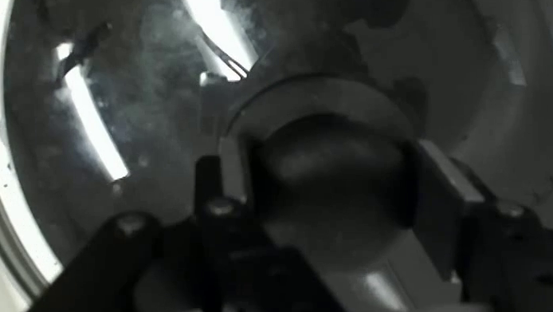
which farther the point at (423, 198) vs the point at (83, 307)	The point at (423, 198)
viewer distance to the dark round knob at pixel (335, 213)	16 centimetres
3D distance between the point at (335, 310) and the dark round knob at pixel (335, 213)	7 centimetres
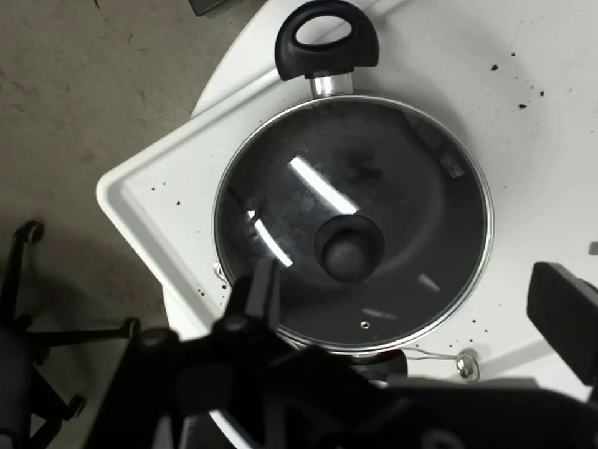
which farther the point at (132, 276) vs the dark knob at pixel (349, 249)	The point at (132, 276)
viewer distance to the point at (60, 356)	172 centimetres
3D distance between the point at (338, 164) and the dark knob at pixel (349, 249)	15 centimetres
